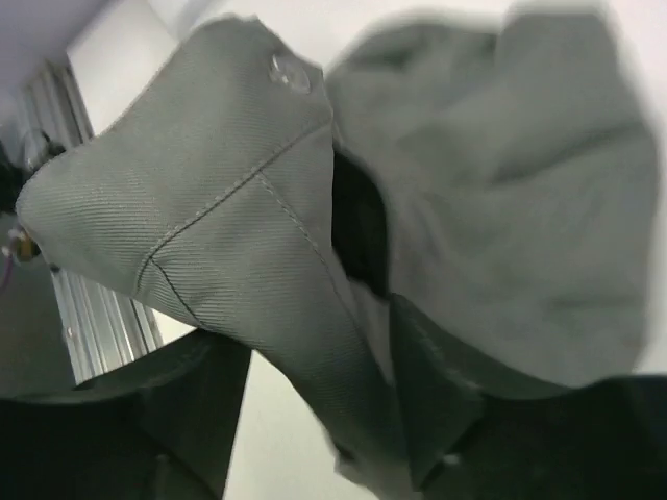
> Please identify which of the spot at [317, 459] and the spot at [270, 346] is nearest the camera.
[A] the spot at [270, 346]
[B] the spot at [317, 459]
A
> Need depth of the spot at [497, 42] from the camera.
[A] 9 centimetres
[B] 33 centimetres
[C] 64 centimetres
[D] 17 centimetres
B
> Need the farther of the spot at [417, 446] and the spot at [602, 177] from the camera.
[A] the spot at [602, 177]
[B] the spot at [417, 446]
A
